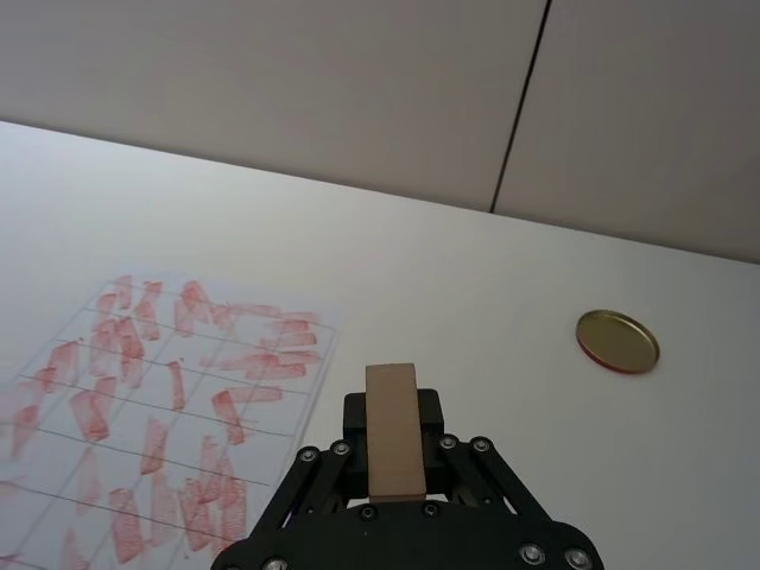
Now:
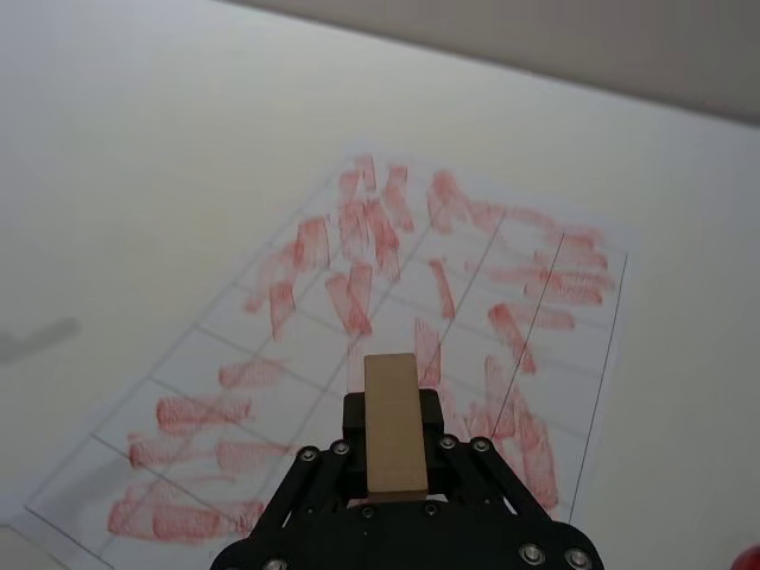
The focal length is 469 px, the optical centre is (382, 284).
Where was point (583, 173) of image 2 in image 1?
[314, 265]
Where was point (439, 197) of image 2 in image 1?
[186, 305]
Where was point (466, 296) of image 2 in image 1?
[195, 388]
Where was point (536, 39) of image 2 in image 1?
[281, 156]
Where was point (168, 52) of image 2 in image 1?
out of view
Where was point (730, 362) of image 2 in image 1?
hidden
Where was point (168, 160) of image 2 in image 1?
out of view
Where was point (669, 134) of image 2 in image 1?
[390, 221]
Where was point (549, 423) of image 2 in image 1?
[250, 481]
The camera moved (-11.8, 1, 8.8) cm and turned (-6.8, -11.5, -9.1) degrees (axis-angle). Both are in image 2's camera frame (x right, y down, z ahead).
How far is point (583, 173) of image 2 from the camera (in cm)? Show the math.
In image 1: (314, 265)
Lens distortion: small
Corrected for the turn = (314, 265) rotated by (6.8, 11.5, 9.1) degrees = (416, 206)
Disparity in x = 416 - 583 = -167 px
Pixels from centre = 416 - 382 = 34 px
Depth = (focal length · move right - pixels from centre · move ahead) / disparity = (469 · (-11.8) - 34 · 8.8) / (-167) = (-5534.2 - 299.2) / (-167) = -5833.4 / (-167) = 34.9 cm
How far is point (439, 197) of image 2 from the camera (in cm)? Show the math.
In image 1: (186, 305)
Lens distortion: small
Corrected for the turn = (186, 305) rotated by (6.8, 11.5, 9.1) degrees = (292, 227)
Disparity in x = 292 - 439 = -147 px
Pixels from centre = 292 - 382 = -90 px
Depth = (focal length · move right - pixels from centre · move ahead) / disparity = (469 · (-11.8) - (-90) · 8.8) / (-147) = (-5534.2 - (-792)) / (-147) = -4742.2 / (-147) = 32.3 cm
